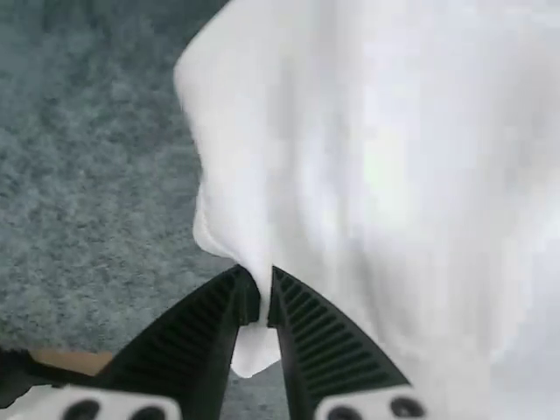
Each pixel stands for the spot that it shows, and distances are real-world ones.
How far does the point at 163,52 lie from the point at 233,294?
71 mm

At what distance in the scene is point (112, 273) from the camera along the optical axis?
14.8 centimetres

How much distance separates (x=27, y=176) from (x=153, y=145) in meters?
0.039

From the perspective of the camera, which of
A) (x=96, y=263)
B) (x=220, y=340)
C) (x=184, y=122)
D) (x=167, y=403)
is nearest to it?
(x=167, y=403)

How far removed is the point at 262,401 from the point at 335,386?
11.6 cm

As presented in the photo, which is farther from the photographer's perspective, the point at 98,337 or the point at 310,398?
the point at 98,337

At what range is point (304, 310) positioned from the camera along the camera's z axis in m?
0.108

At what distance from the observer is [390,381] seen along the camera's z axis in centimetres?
8.4

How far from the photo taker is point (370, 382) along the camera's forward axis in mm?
84

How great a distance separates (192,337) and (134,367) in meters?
0.015

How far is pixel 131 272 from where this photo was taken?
0.489ft

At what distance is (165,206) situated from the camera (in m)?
0.136

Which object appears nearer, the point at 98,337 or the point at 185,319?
the point at 185,319

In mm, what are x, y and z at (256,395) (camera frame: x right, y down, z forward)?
(-15, 85, 183)

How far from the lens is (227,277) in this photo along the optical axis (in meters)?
0.118

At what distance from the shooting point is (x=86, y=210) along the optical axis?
132 mm

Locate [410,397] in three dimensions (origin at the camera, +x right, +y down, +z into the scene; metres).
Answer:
(0.023, 0.036, 0.075)

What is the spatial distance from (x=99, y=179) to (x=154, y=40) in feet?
0.157

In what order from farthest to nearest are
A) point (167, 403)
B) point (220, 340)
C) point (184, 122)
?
point (184, 122)
point (220, 340)
point (167, 403)

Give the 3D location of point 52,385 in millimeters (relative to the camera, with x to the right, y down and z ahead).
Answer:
(-109, 81, 183)

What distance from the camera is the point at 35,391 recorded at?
18.2cm

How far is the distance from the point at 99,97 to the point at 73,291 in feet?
0.251

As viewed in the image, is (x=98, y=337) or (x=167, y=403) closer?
(x=167, y=403)
